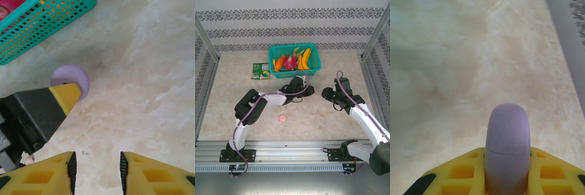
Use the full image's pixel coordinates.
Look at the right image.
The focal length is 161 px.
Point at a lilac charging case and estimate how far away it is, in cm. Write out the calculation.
Position in the image: (507, 142)
Edge pixels: (485, 148), (530, 149)
Apparent size = sqrt((530 - 485)^2 + (149 - 148)^2) = 45 px
Actual size ≈ 1.9 cm
Distance = focal length * actual size / apparent size = 161 * 1.9 / 45 = 6.8 cm
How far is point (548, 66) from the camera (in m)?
0.345
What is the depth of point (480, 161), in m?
0.071
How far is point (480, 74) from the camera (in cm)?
19.7
